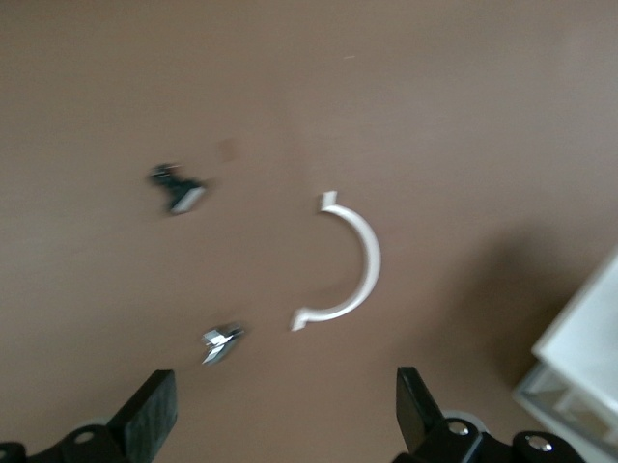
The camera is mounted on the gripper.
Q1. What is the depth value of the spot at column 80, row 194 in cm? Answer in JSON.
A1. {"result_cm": 48.2}

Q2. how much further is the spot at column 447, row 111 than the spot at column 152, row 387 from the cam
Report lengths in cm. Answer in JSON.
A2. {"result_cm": 40.9}

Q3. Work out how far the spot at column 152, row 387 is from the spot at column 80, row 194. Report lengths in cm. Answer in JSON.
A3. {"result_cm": 43.7}

